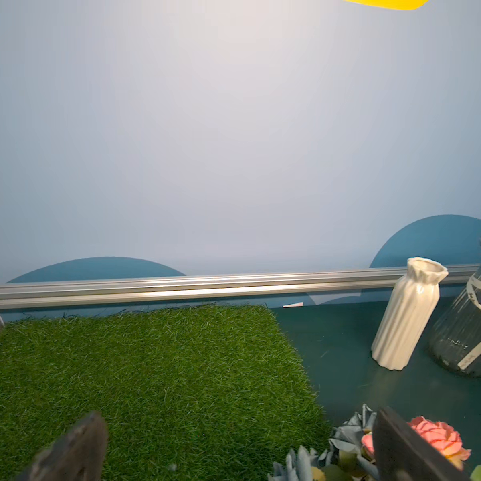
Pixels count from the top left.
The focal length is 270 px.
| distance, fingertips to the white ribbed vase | 15.3in |
